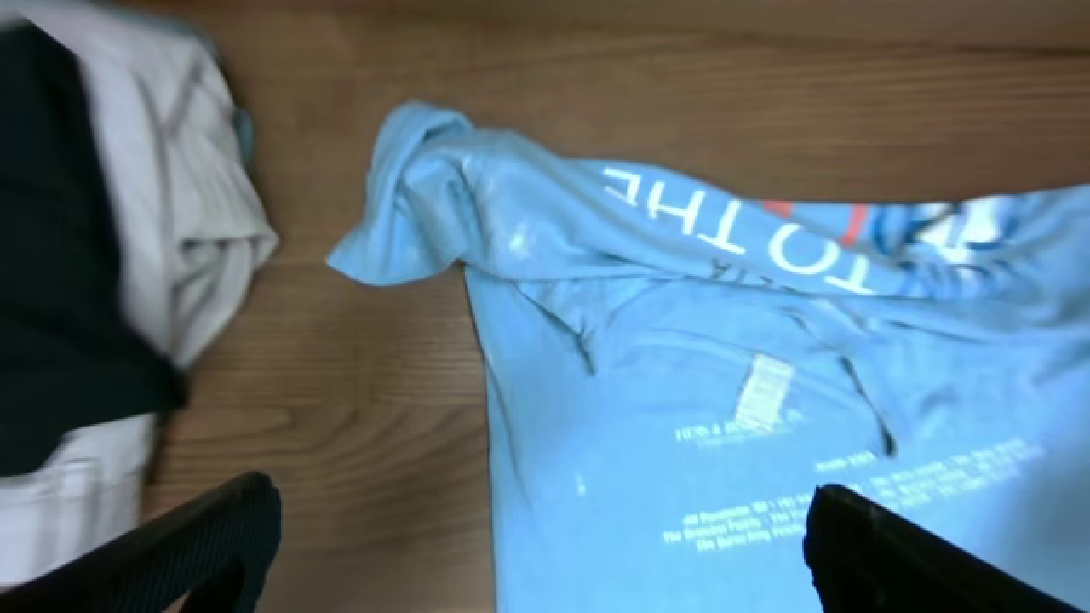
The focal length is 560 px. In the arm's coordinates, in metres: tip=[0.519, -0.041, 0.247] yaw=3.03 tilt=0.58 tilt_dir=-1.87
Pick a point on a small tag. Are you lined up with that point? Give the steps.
Small tag: at (767, 385)
Where the gripper would land: (495, 406)
Error right in the picture ≈ 0.179 m
Error up in the picture ≈ 0.014 m
Picture right, in the arm's axes = (cos(yaw), sin(yaw)) = (cos(3.03), sin(3.03)) = (-0.994, 0.111)
Picture up, in the arm's axes = (-sin(yaw), cos(yaw)) = (-0.111, -0.994)
Move = error right × picture right + error up × picture up = 0.179 × (-0.994, 0.111) + 0.014 × (-0.111, -0.994) = (-0.179, 0.006) m
Goal = tip + move = (0.519, -0.041) + (-0.179, 0.006) = (0.340, -0.035) m
Length of the move = √((-0.179)² + 0.006²) = 0.179 m
Lined up (within 0.02 m)? 0.179 ≥ 0.02, so no
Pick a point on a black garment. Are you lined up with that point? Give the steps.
Black garment: at (86, 375)
Where the gripper would land: (495, 406)
Error right in the picture ≈ -0.167 m
Error up in the picture ≈ 0.019 m
Picture right, in the arm's axes = (cos(yaw), sin(yaw)) = (cos(3.03), sin(3.03)) = (-0.994, 0.111)
Picture up, in the arm's axes = (-sin(yaw), cos(yaw)) = (-0.111, -0.994)
Move = error right × picture right + error up × picture up = -0.167 × (-0.994, 0.111) + 0.019 × (-0.111, -0.994) = (0.164, -0.037) m
Goal = tip + move = (0.519, -0.041) + (0.164, -0.037) = (0.683, -0.078) m
Length of the move = √(0.164² + (-0.037)²) = 0.168 m
Lined up (within 0.02 m)? 0.168 ≥ 0.02, so no
